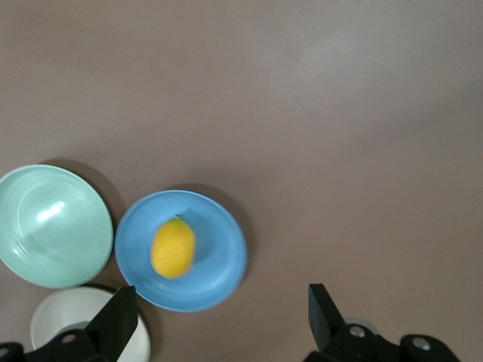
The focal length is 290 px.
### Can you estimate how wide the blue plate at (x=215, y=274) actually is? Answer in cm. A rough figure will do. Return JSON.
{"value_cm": 19}

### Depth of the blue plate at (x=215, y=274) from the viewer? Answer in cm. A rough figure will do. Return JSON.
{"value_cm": 45}

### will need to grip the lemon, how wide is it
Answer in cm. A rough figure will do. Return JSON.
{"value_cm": 6}

